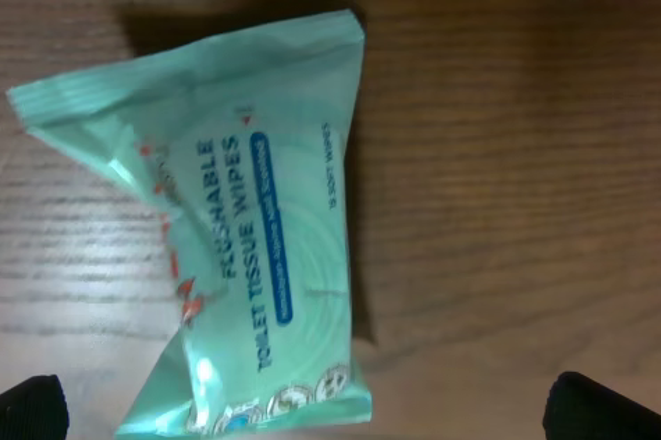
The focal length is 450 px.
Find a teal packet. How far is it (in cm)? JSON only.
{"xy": [208, 123], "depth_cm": 10.3}
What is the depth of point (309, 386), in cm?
13.1
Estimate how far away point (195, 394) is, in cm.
11.9
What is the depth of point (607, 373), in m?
0.192
